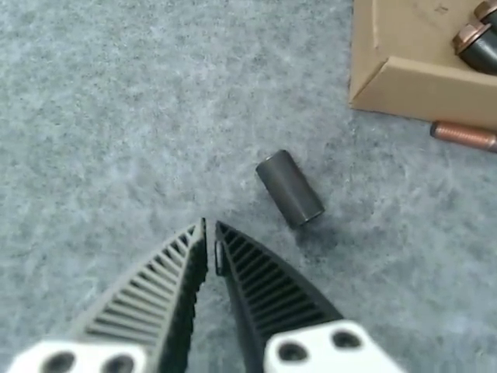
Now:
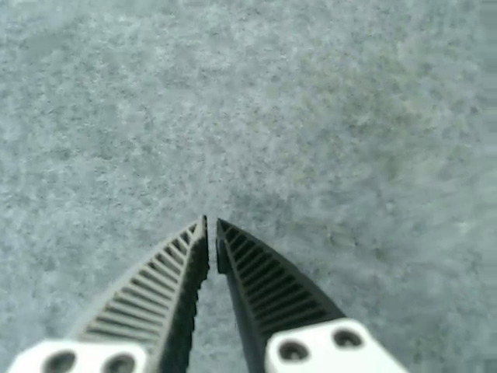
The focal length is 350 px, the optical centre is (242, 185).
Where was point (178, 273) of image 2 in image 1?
on the gripper
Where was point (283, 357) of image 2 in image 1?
on the gripper
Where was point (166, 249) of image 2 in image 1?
on the gripper
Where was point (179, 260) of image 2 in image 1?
on the gripper
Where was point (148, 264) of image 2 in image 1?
on the gripper
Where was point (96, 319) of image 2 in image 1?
on the gripper
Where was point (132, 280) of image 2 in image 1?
on the gripper
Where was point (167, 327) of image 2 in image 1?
on the gripper
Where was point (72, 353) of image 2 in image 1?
on the gripper
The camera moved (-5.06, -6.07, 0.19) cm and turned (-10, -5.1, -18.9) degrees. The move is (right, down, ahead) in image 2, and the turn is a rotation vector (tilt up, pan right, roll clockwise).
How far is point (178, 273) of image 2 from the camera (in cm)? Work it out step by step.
In image 1: it moves with the camera, so can't triangulate
Estimated depth ≈ 10.0 cm
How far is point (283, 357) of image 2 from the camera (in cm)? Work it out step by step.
In image 1: it moves with the camera, so can't triangulate
Estimated depth ≈ 7.2 cm
